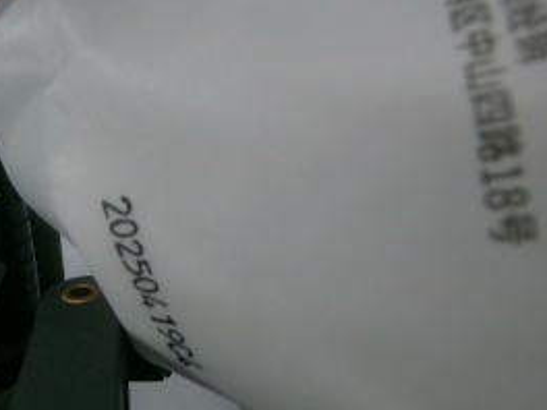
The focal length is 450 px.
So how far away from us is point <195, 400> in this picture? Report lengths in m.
0.207

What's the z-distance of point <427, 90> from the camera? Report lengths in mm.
49

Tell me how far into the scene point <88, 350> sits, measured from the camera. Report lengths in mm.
74

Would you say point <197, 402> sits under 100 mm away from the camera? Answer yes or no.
no

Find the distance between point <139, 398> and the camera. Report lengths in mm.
224

